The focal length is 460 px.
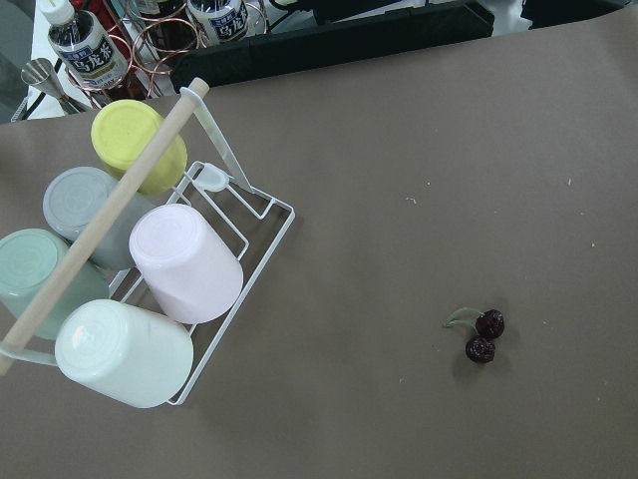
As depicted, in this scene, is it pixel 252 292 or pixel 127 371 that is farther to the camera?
pixel 252 292

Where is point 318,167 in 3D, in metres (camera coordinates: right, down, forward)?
(-0.001, -0.083, 0.512)

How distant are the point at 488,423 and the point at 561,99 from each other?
0.357 m

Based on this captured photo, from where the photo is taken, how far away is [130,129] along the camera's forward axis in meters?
0.363

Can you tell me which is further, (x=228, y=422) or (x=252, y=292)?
(x=252, y=292)

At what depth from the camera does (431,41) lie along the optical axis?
0.548m

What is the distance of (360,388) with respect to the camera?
1.419ft

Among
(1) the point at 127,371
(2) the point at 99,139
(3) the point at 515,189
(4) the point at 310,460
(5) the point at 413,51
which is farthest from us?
(5) the point at 413,51

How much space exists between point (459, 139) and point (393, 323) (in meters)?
0.217

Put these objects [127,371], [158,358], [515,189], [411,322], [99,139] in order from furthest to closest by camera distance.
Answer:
[515,189] → [411,322] → [99,139] → [158,358] → [127,371]

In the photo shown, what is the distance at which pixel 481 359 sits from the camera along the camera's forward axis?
41.4 cm

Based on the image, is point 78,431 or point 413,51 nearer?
point 78,431

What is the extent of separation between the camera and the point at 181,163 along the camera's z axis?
426 millimetres

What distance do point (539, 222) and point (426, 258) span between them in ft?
0.401

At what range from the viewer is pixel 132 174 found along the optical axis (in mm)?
332

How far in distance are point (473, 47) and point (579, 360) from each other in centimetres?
36.5

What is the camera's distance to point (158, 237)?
1.072ft

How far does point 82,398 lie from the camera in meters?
0.449

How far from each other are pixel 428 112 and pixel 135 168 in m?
0.332

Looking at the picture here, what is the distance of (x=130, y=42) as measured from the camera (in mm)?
627

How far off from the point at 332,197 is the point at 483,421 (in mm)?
262

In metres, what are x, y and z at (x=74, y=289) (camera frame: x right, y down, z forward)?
(-0.191, 0.037, 0.361)

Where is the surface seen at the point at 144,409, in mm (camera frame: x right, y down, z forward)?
(-167, 159, 441)
